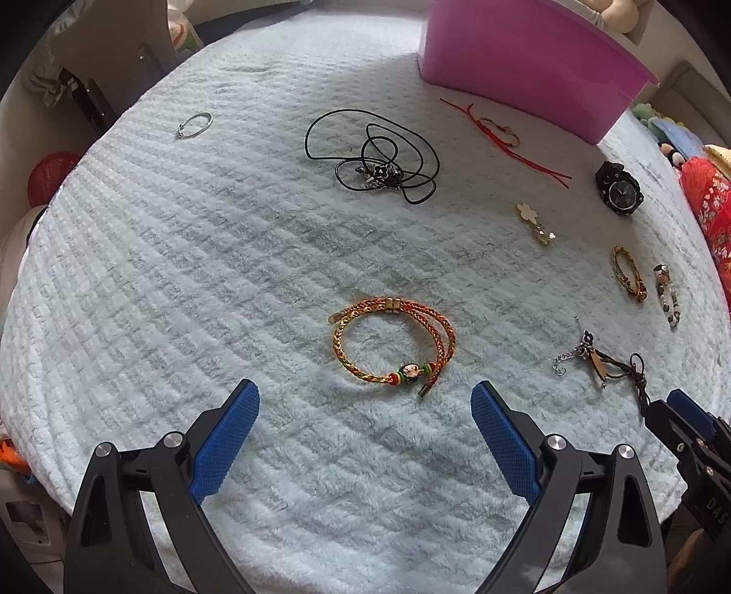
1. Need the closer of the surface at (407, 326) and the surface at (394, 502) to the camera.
The surface at (394, 502).
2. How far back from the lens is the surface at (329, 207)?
6.7 inches.
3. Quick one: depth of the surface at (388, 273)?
6.1 inches.
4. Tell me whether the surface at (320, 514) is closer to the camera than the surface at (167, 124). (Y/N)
Y.
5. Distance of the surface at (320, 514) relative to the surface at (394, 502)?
1.4 inches.
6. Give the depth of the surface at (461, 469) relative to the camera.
4.5 inches.
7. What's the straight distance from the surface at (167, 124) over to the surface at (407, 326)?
14.3 inches.
